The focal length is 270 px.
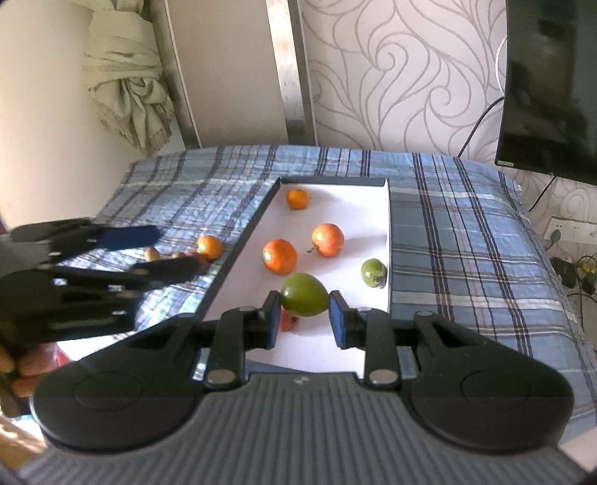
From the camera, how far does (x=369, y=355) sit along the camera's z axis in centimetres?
6.6

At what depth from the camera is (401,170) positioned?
491 mm

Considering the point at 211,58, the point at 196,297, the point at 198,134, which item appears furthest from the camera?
the point at 198,134

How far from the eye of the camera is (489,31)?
0.392m

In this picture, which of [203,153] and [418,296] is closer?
[418,296]

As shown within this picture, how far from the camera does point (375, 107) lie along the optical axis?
61.4 centimetres

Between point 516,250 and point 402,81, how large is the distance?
17.92 inches

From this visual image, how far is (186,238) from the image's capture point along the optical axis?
41.7 centimetres

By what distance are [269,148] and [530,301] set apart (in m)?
0.552

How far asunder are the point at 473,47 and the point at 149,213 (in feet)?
2.605

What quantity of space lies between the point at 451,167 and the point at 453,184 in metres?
0.059

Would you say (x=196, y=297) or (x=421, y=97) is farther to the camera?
(x=421, y=97)

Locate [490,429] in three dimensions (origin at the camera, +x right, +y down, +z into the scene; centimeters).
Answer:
(3.5, 3.8, 3.2)

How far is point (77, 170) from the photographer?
556mm

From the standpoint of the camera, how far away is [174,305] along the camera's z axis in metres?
0.303

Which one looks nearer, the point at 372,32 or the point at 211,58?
the point at 372,32

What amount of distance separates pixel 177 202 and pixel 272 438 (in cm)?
54.5

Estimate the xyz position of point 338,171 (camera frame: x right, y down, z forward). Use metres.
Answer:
(0.069, -0.111, 0.520)

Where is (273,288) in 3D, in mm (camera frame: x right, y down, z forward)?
(-33, 67, 310)

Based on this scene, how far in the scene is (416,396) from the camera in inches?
1.87

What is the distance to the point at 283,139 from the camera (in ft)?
2.247

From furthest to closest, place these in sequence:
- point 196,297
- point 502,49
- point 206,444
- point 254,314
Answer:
point 502,49, point 196,297, point 254,314, point 206,444

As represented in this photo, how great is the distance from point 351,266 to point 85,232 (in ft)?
0.914
